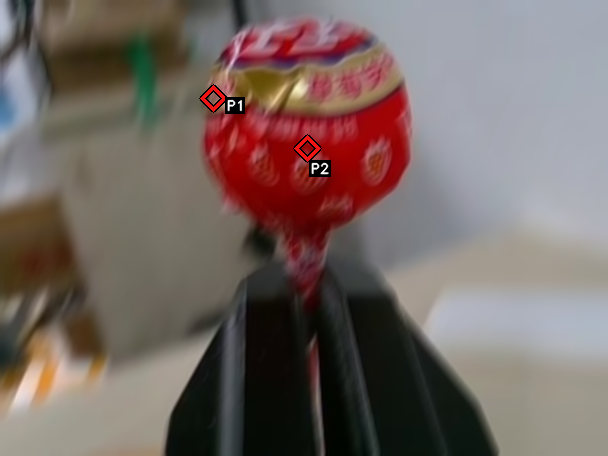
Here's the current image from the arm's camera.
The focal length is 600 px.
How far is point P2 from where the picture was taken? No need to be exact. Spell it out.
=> eight centimetres
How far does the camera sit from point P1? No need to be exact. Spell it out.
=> eight centimetres
